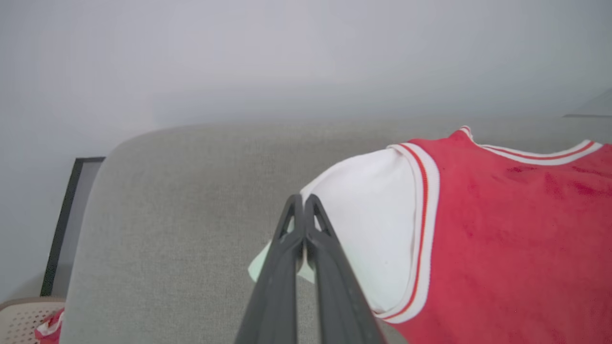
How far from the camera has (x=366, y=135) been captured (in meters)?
0.358

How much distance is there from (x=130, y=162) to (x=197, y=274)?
0.611 ft

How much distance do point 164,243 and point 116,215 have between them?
7.8 centimetres

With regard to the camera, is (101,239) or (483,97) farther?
(483,97)

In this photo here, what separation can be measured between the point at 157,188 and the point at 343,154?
0.847 feet

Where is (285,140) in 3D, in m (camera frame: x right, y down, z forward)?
(-0.027, -0.038, 0.344)

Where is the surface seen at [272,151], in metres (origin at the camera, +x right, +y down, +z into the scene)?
(-0.044, -0.021, 0.335)

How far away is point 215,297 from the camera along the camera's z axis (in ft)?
0.845

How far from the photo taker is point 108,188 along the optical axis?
0.306m

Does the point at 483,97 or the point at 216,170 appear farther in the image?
the point at 483,97

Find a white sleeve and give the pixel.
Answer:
[364, 224]

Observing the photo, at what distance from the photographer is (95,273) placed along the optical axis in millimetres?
264

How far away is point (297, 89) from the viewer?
0.438m

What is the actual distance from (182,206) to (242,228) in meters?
0.083

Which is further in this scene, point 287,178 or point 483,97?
point 483,97

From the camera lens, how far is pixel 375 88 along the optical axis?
0.432 meters

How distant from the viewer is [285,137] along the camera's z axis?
346 millimetres

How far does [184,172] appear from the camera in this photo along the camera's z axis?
318mm
